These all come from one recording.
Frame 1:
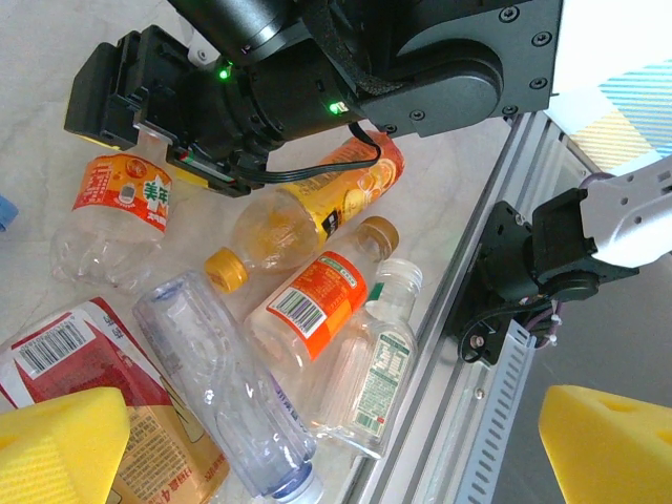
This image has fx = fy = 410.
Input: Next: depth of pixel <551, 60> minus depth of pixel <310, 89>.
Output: -4.0 centimeters.
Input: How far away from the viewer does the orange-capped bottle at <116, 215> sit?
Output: 25.8 centimeters.
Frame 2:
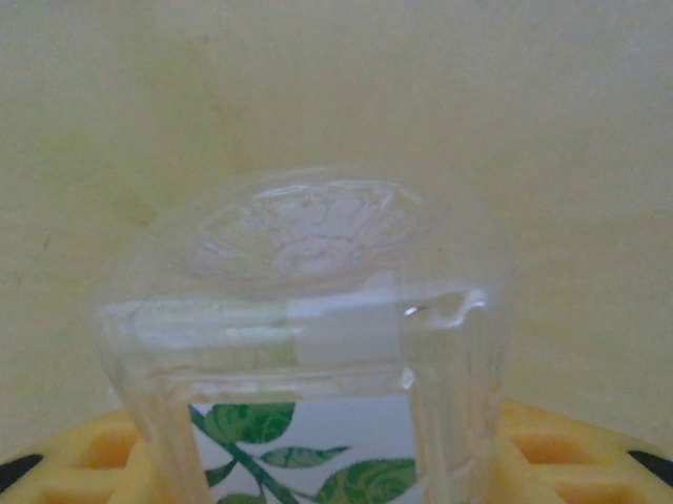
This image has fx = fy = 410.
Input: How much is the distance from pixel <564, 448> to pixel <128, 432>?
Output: 7.3 centimeters.
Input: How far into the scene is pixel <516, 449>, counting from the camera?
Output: 6.3 centimeters.
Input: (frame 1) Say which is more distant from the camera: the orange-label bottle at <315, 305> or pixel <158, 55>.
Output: The orange-label bottle at <315, 305>.
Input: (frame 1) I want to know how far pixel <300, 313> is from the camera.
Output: 29.2 centimeters.
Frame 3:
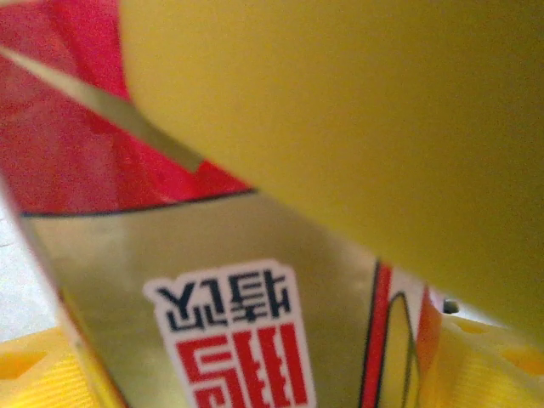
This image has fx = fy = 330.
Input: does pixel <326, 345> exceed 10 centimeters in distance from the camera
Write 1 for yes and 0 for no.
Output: 0
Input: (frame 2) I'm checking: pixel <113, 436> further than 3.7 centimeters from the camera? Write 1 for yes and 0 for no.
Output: 1
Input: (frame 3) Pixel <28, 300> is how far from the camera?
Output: 21.4 centimeters.
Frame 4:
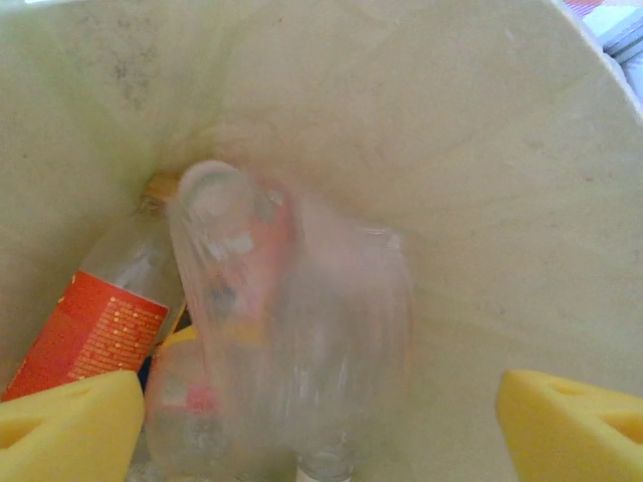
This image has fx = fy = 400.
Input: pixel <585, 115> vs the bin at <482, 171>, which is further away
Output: The bin at <482, 171>.
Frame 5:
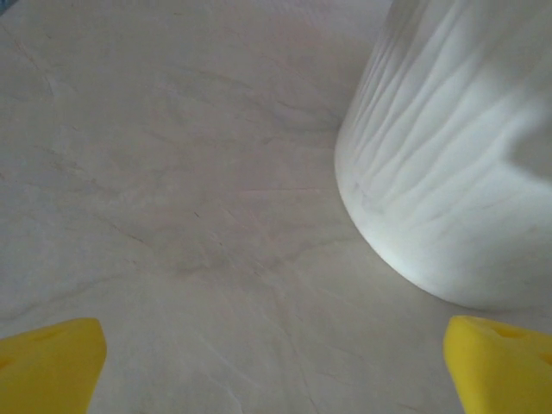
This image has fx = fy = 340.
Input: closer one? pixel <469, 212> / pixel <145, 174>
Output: Pixel <469, 212>.
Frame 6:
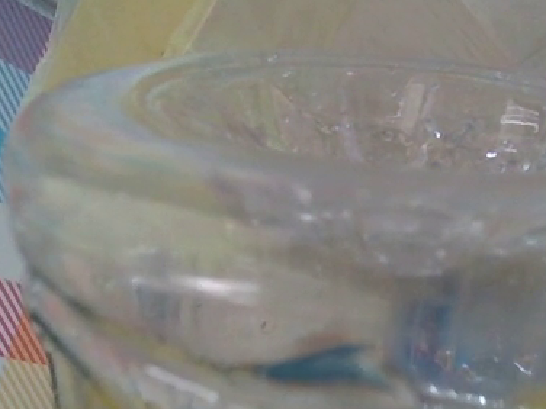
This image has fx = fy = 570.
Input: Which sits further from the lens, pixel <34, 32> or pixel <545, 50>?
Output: Pixel <34, 32>.
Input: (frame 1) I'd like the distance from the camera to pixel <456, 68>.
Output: 15.0 centimeters.
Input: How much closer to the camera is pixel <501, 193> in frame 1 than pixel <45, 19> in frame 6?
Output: 27.6 centimeters.
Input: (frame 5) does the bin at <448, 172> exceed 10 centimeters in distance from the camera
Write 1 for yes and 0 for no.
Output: 1
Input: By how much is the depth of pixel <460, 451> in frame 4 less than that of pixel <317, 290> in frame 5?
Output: 4.8 centimeters.
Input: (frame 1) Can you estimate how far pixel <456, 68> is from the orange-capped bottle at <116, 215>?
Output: 21.6 centimeters.
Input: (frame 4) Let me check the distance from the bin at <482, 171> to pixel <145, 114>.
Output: 15.6 centimeters.
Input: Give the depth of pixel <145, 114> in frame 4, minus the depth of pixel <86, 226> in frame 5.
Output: -3.1 centimeters.
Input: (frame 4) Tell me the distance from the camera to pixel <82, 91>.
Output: 15.8 centimeters.
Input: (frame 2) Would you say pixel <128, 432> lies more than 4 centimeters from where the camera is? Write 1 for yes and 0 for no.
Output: 1
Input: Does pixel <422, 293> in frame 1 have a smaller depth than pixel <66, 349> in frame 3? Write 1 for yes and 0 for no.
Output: 0
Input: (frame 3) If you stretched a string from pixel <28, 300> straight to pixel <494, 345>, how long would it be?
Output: 25.1 centimeters.
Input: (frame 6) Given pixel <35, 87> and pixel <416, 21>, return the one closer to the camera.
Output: Pixel <416, 21>.
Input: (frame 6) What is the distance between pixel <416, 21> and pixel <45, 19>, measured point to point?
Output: 65.4 centimeters.
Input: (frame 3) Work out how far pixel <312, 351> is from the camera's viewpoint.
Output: 6.9 centimeters.
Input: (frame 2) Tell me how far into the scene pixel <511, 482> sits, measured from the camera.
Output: 5.5 centimeters.
